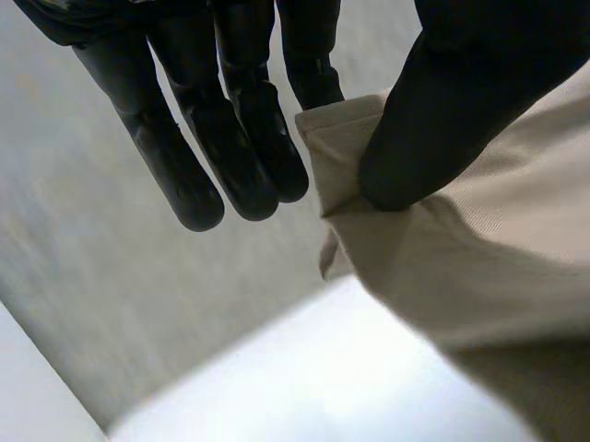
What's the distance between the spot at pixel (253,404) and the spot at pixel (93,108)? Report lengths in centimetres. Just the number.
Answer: 55.9
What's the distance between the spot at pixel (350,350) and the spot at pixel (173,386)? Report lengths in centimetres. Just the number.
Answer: 36.5
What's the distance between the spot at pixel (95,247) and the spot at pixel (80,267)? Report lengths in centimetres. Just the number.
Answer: 4.4
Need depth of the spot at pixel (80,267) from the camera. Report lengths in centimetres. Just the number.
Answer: 63.8
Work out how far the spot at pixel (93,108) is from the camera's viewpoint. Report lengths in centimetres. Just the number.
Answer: 61.8
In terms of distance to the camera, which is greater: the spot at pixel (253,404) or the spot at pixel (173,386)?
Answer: spot at pixel (173,386)
